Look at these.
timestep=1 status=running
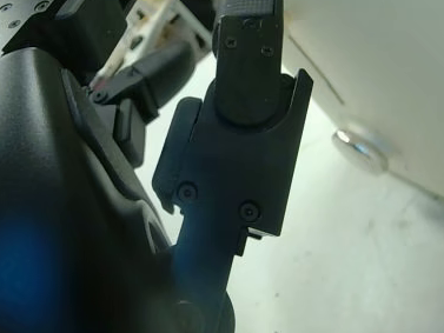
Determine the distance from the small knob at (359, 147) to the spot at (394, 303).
My estimate is 7.1cm.
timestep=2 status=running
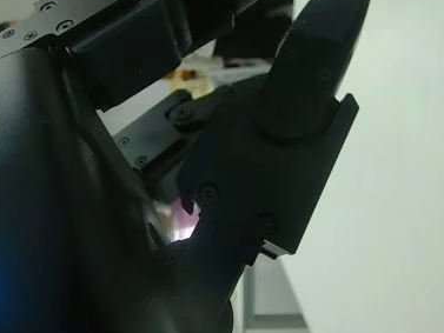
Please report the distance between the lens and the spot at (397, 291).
The spot at (397, 291) sits about 39.3cm away.
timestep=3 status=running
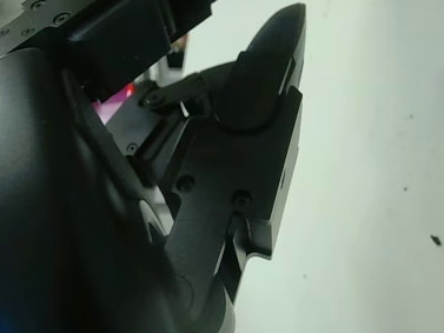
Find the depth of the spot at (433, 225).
The depth is 12.4cm.
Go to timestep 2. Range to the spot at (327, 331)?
60.8cm or so.
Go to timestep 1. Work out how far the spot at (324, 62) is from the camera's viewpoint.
Roughly 15.3cm.
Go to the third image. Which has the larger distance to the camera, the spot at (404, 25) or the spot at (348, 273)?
The spot at (348, 273) sits farther back.
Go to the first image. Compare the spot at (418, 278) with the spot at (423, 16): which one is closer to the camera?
The spot at (423, 16), it seems.
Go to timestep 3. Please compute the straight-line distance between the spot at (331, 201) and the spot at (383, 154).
The distance is about 4.3cm.
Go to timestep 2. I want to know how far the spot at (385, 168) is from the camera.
The depth is 38.5cm.
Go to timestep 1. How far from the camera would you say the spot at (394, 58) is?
About 13.0cm from the camera.
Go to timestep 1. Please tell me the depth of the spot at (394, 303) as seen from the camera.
The spot at (394, 303) sits about 17.4cm away.
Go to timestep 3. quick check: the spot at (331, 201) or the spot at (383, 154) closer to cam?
The spot at (383, 154) is in front.
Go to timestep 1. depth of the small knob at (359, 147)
17.6cm.
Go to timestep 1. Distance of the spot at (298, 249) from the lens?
It's roughly 23.4cm from the lens.
